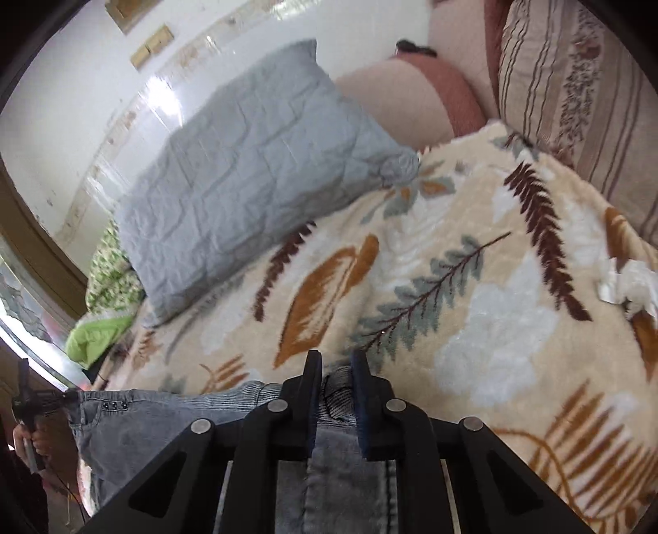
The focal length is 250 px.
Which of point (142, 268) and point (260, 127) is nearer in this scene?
point (260, 127)

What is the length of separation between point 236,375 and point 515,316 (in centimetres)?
29.7

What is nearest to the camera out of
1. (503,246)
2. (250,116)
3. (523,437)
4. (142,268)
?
(523,437)

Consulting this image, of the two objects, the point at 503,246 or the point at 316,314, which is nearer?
the point at 503,246

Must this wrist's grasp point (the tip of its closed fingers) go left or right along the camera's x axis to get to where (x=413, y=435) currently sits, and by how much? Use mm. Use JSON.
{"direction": "right", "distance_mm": 22}

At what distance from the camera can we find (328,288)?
11.61 inches

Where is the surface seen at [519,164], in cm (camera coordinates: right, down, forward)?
(26.1, -17.6, 25.0)

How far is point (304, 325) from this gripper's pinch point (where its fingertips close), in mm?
149

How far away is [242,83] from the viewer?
1.093 ft

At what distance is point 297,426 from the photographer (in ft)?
0.234

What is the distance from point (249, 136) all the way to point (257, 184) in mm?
96

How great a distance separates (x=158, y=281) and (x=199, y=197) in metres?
0.185

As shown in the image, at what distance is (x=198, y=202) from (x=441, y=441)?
470 millimetres

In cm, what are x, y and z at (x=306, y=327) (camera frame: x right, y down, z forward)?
(-2.9, 4.0, 27.0)

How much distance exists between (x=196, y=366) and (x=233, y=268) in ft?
0.582

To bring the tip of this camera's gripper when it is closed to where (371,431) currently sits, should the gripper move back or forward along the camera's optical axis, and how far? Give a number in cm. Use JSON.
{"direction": "back", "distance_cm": 6.1}

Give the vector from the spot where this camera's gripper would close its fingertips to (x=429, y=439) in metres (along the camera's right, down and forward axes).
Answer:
(0.026, 0.006, -0.070)

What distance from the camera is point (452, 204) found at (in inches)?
10.92

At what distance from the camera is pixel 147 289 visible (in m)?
0.429

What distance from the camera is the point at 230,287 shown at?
411 millimetres

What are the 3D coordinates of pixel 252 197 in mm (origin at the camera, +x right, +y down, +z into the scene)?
(-125, -142, 357)

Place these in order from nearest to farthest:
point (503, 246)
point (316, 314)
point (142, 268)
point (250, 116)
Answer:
point (503, 246) < point (316, 314) < point (250, 116) < point (142, 268)

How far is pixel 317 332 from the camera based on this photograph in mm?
260

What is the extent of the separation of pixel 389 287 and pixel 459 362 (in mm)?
108

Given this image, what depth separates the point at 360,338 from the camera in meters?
0.225

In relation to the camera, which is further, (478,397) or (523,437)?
(478,397)

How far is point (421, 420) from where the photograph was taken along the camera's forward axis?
0.068 m
